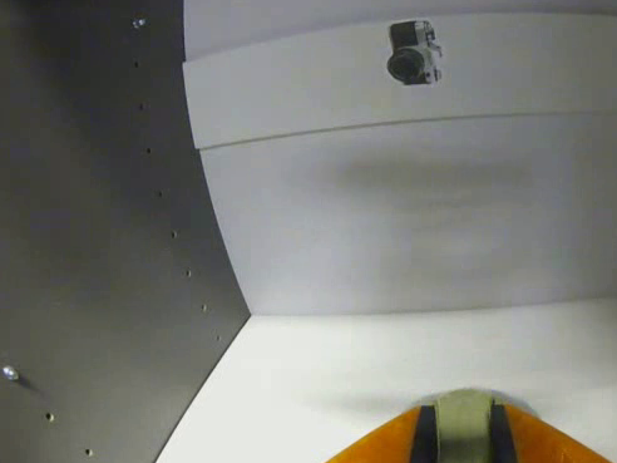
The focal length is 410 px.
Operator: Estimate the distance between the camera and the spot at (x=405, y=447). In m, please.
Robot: 0.112
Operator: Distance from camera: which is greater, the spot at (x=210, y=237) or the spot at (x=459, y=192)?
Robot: spot at (x=210, y=237)
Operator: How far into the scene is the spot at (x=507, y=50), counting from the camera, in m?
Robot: 0.197
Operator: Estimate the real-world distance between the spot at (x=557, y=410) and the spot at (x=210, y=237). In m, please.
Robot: 0.260
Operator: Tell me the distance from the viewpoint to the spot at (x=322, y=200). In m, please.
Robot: 0.275
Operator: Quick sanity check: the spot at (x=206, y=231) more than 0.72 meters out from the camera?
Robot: No.
